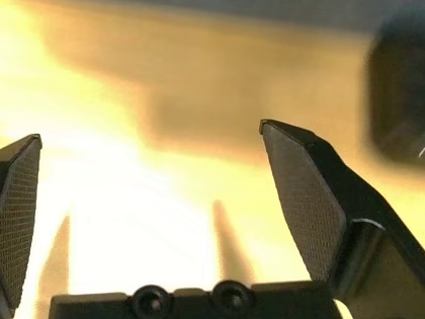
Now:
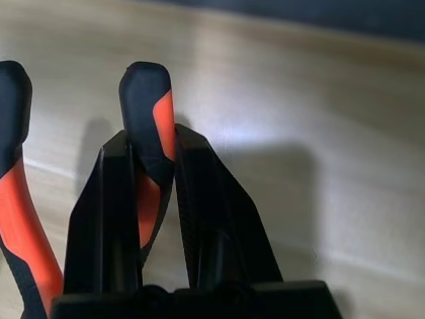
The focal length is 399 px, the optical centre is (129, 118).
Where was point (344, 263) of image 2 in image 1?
[103, 154]
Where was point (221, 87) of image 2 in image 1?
[12, 36]
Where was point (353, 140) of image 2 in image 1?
[109, 70]
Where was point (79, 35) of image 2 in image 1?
out of view
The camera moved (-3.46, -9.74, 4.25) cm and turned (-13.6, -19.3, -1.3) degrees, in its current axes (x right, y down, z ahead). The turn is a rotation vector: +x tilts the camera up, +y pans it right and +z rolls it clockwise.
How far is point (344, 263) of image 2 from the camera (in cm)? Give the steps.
In image 1: (103, 154)
Lens distortion: small
With the camera's turn undone = (103, 154) rotated by (13.6, 19.3, 1.3) degrees = (241, 58)
Disparity in y = 58 - 263 = -205 px
Pixels from centre = 58 - 118 = -60 px
Depth = (focal length * move down - pixels from centre * move ahead) / disparity = (399 * (-9.74) - (-60) * 4.25) / (-205) = (-3886.26 - (-255)) / (-205) = -3631.26 / (-205) = 17.7 cm
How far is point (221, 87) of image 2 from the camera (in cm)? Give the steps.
In image 1: (12, 36)
Lens distortion: small
With the camera's turn undone = (12, 36) rotated by (13.6, 19.3, 1.3) degrees = (150, -66)
Disparity in y = -66 - 87 = -153 px
Pixels from centre = -66 - 118 = -184 px
Depth = (focal length * move down - pixels from centre * move ahead) / disparity = (399 * (-9.74) - (-184) * 4.25) / (-153) = (-3886.26 - (-782)) / (-153) = -3104.26 / (-153) = 20.3 cm
